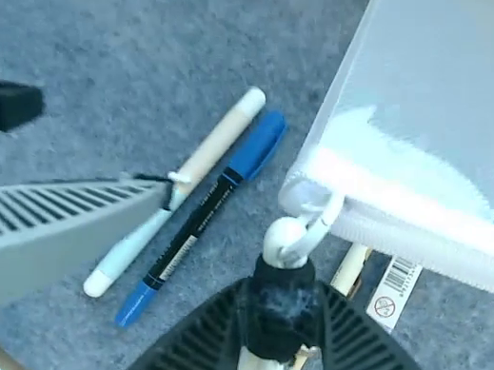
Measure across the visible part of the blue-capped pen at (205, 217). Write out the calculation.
True span ~ 13.9 cm
Opposite edges: (124, 326), (282, 116)
Apparent span = sqrt((282 - 124)**2 + (326 - 116)**2) = 263 px
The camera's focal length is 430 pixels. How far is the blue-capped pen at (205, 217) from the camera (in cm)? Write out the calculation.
Depth = focal length * true span / apparent span = 430 * 13.9 / 263 = 22.7 cm
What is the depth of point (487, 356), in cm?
22.5
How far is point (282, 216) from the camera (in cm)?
23.8
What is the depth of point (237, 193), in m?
0.240
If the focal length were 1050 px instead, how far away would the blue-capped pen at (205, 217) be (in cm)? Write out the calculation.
Depth = focal length * true span / apparent span = 1050 * 13.9 / 263 = 55.5 cm
